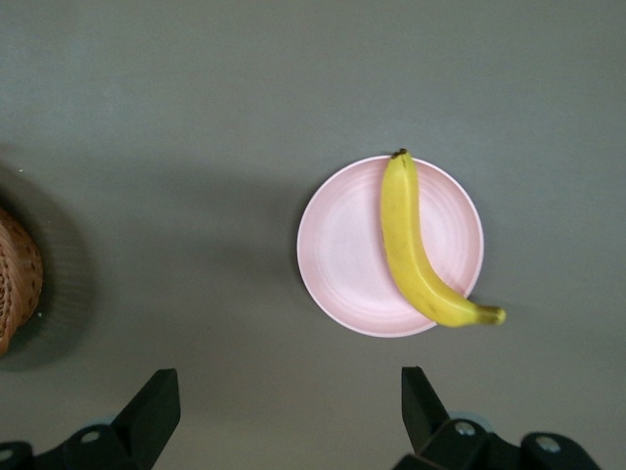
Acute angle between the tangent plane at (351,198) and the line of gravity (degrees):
80
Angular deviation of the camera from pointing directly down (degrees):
9
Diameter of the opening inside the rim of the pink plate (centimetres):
18.5
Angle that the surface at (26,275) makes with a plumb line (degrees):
22
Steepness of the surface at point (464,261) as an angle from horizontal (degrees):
20
